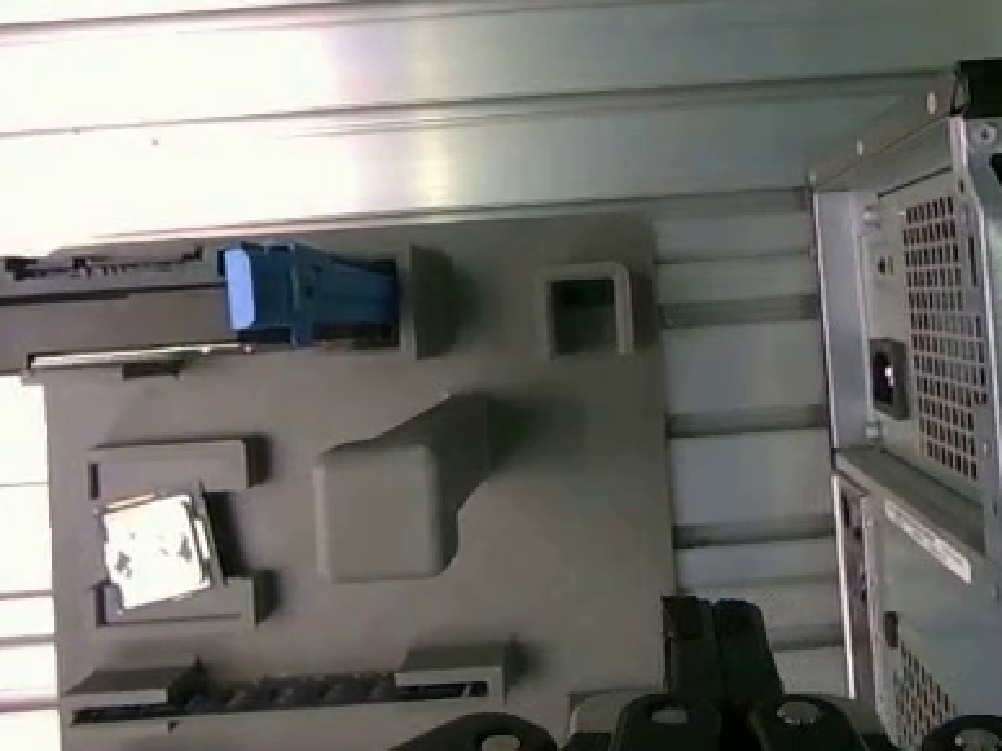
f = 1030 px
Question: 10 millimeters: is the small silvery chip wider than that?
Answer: yes

